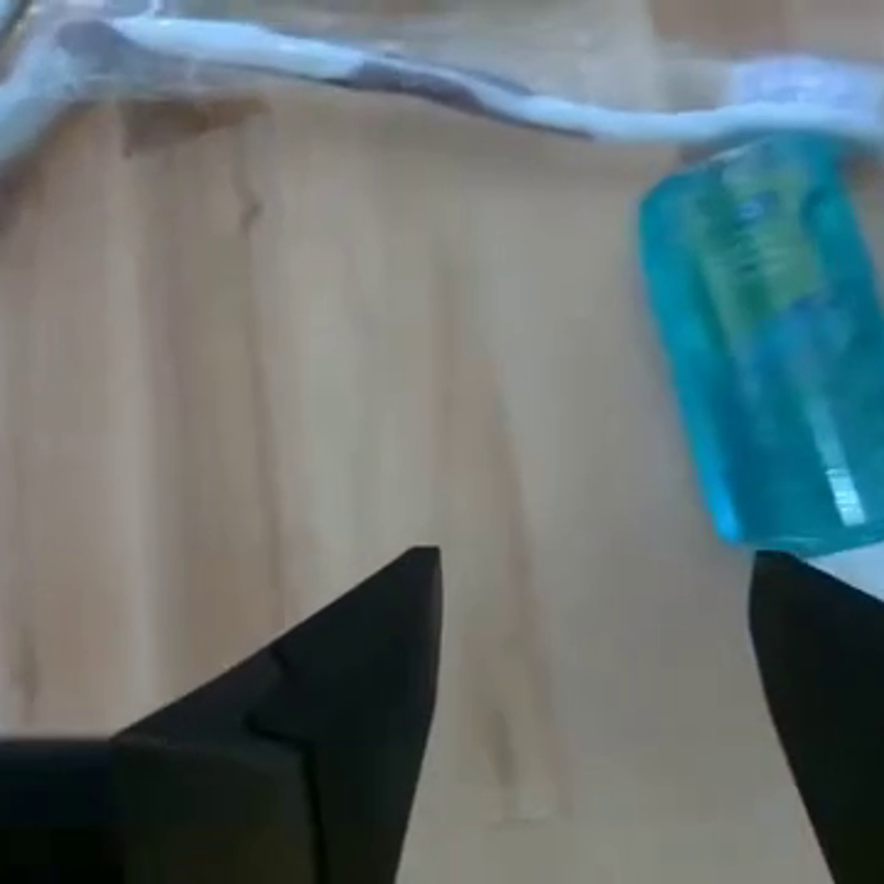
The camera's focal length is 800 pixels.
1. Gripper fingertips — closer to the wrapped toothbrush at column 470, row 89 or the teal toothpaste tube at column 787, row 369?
The teal toothpaste tube.
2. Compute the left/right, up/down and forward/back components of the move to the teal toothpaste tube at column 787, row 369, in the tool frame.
1.3 inches right; 0.8 inches up; 1.2 inches forward.
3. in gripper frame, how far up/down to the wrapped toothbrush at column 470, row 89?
2.6 inches up.
